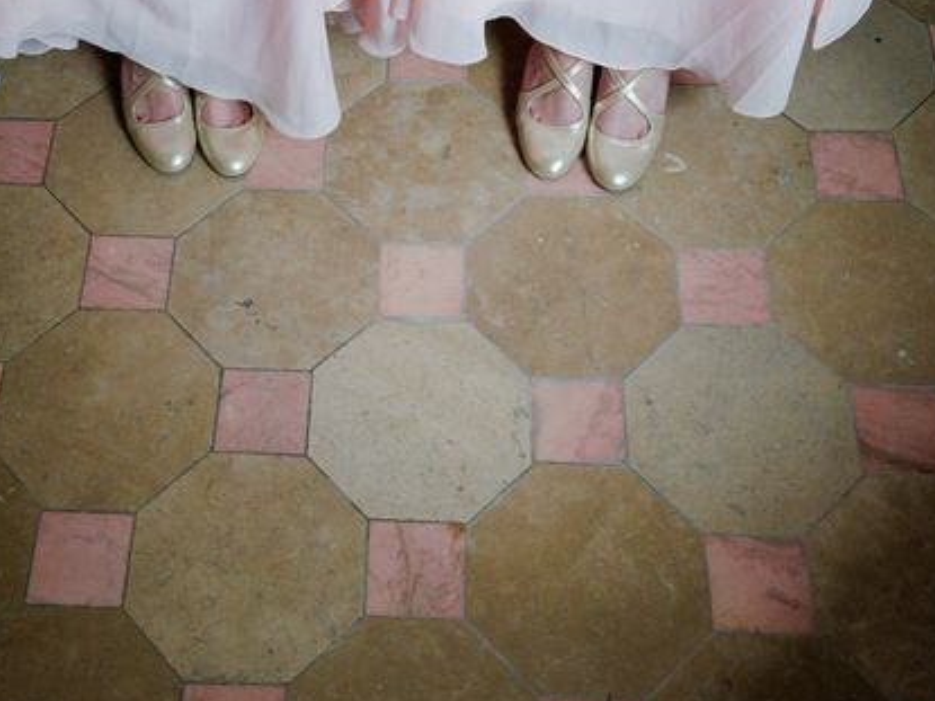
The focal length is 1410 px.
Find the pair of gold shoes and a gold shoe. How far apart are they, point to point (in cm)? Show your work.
Pair of gold shoes: pixel (584, 129), depth: about 157.3 cm
Gold shoe: pixel (553, 138), depth: about 157.0 cm
Difference across the image: about 3.7 cm
Depth difference = 157.3 - 157.0 = 0.3 cm
Total distance = sqrt(difference across the image^2 + depth difference^2) = sqrt(3.7^2 + 0.3^2) = 3.7 cm
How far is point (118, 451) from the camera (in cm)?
147.0
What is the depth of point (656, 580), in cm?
139.6
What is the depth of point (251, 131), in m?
1.59
